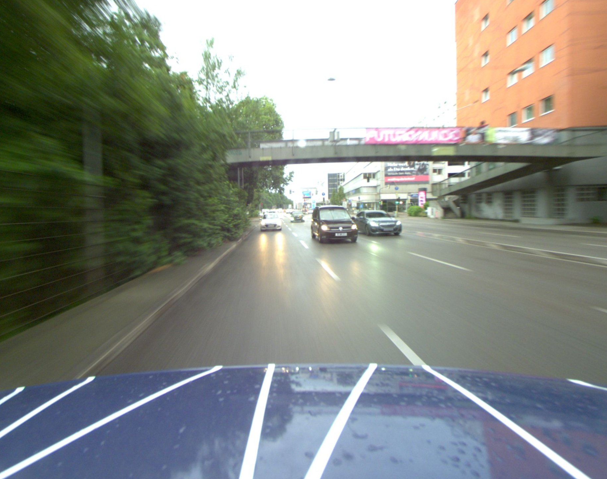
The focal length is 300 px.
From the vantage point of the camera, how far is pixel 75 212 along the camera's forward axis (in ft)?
13.9

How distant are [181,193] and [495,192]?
116 ft

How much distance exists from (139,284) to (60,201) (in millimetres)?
2776

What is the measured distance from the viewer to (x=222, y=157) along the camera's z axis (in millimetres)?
11602

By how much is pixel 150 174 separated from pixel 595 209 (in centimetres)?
3108

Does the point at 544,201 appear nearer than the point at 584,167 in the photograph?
No

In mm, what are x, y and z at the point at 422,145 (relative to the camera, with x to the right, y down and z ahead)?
(6961, -5657, 18427)

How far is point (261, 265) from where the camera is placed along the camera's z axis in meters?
9.53

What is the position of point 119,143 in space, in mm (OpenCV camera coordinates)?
(-3545, -1829, 5269)

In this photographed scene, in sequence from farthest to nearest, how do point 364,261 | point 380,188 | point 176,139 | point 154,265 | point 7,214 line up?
point 380,188, point 364,261, point 154,265, point 176,139, point 7,214

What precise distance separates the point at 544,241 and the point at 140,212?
16.4 metres

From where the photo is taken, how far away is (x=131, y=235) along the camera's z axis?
5886 millimetres

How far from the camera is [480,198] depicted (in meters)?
37.1

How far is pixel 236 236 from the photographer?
593 inches

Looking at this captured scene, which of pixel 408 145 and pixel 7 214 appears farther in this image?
pixel 408 145

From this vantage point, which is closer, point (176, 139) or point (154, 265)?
point (176, 139)

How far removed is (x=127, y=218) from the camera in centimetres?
603

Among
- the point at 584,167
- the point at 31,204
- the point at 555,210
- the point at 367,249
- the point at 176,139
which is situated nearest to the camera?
the point at 31,204

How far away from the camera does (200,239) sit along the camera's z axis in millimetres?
10875

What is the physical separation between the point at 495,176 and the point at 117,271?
1202 inches

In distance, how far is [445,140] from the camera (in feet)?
61.0

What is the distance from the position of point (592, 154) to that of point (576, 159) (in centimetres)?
75

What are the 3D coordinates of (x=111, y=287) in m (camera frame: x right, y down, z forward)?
(-3.98, 0.99, 5.91)
